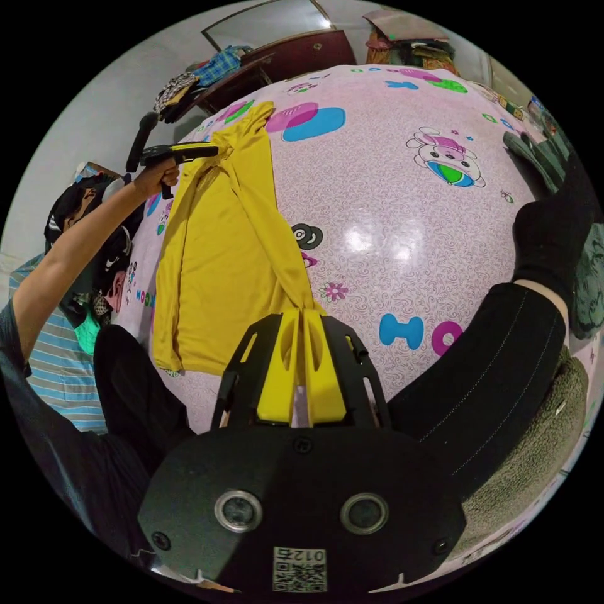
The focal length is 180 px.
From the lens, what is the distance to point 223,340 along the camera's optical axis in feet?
0.740

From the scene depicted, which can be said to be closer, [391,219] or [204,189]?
[391,219]

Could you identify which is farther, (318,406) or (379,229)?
(379,229)

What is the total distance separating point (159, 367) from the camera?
0.968ft

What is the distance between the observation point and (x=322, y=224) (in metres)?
0.186

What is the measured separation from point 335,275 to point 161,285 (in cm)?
35.6

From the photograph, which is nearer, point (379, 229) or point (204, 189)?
point (379, 229)

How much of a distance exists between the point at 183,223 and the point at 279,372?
1.251 feet

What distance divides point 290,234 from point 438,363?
0.670 feet

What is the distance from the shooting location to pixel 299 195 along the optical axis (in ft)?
0.665

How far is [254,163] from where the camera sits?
240mm

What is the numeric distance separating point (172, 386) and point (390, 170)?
0.505 m

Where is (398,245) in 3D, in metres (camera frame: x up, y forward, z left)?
(0.062, 0.153, -0.098)

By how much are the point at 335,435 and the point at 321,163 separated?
0.282 meters

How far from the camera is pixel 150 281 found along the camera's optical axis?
356mm

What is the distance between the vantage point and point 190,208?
29.9 centimetres

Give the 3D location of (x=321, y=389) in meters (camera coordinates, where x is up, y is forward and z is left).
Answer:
(-0.033, 0.067, -0.009)

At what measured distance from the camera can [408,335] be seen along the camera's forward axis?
143mm

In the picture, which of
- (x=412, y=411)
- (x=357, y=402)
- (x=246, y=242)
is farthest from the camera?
(x=246, y=242)

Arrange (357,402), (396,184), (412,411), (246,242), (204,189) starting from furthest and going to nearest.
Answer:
(204,189), (246,242), (396,184), (412,411), (357,402)

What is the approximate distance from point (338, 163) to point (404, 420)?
0.306m

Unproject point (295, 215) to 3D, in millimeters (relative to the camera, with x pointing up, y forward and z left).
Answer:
(114, 201, 6)

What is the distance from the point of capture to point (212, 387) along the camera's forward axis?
232 millimetres
